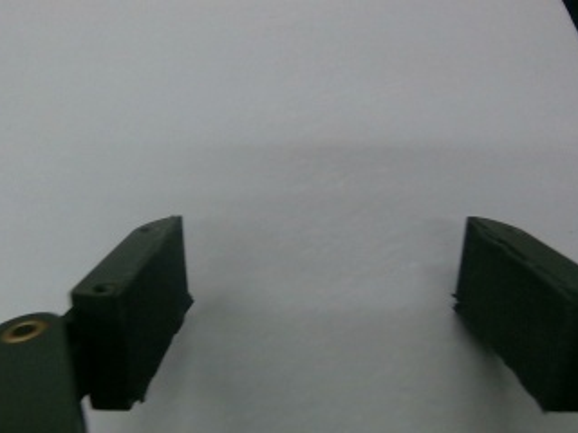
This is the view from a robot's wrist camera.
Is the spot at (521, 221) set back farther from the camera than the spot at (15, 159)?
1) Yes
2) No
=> 2
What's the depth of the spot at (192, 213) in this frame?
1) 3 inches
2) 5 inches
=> 2
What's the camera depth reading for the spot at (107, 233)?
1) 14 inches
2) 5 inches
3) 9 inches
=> 2
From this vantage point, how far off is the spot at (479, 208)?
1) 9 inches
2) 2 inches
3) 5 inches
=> 3
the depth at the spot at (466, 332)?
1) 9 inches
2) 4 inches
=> 2
